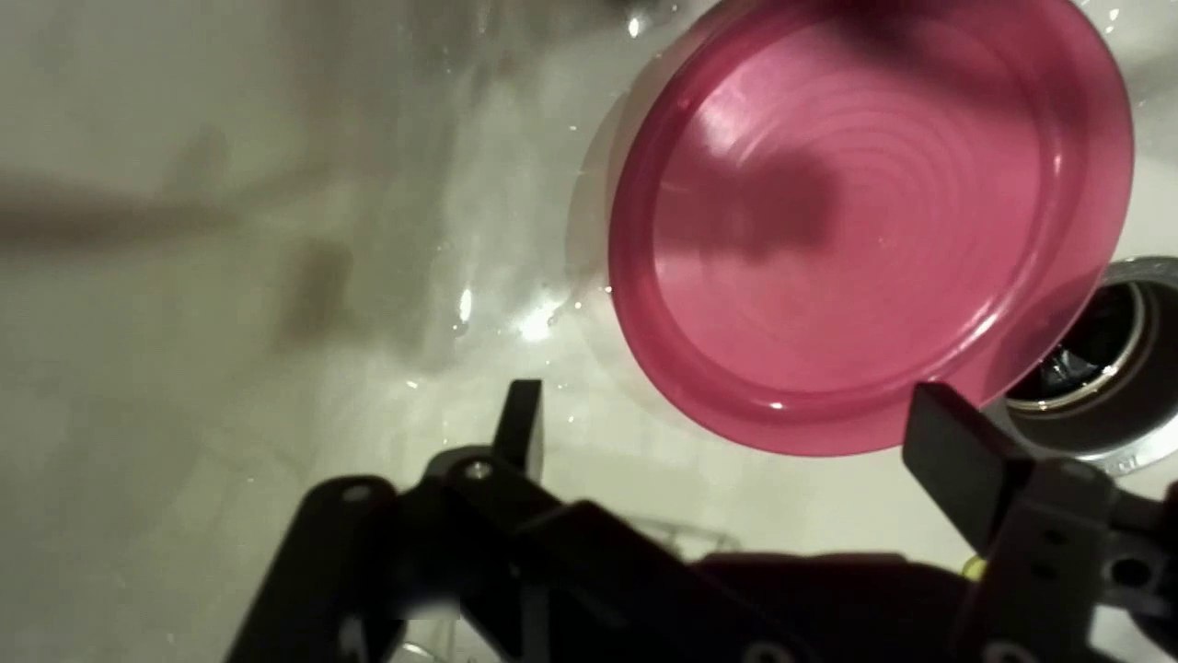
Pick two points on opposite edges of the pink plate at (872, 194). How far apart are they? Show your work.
Actual size ≈ 18.4 cm
Edges: (610, 227), (1120, 227)
Size in pixels = 1120 − 610 = 510 px
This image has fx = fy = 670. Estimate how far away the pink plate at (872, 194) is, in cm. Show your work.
Distance from the camera = focal length × actual size / size in pixels = 670 × 18.4 / 510 = 24.2 cm
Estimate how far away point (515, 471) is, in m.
0.116
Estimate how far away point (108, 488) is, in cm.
27.8
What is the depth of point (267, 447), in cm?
27.2
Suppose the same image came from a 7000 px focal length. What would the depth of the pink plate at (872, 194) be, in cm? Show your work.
Distance from the camera = focal length × actual size / size in pixels = 7000 × 18.4 / 510 = 252.5 cm
